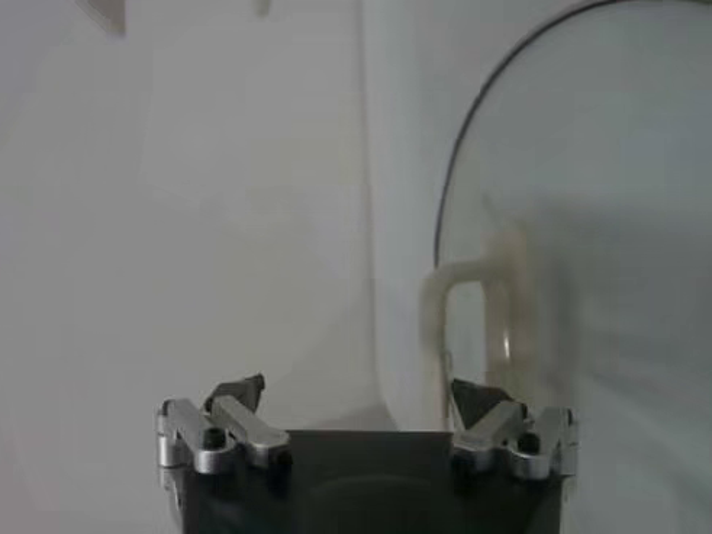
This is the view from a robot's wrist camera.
Operator: Need depth of the spot at pixel [360, 460] from the camera. Reply in plain English.
Robot: I'd say 0.148 m.
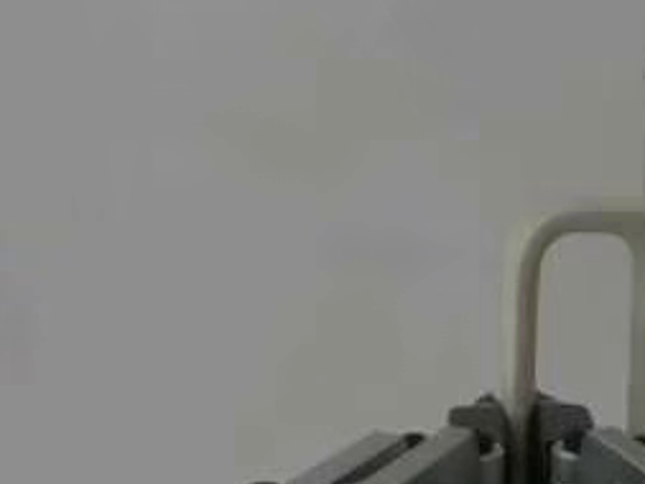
Operator: Need depth of the spot at pixel [164, 449] from the camera. Reply in plain English.
Robot: I'd say 0.705 m.
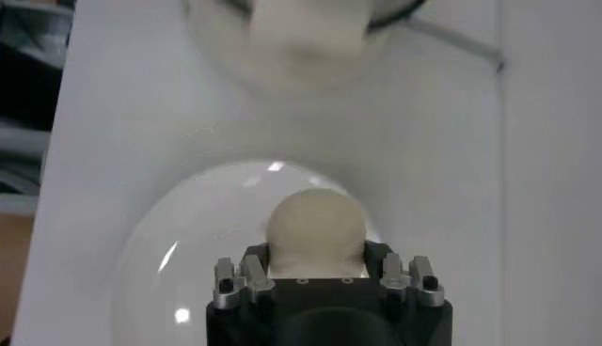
Operator: Need depth of the spot at pixel [115, 17] from the camera. Reply in plain English.
Robot: I'd say 0.378 m.
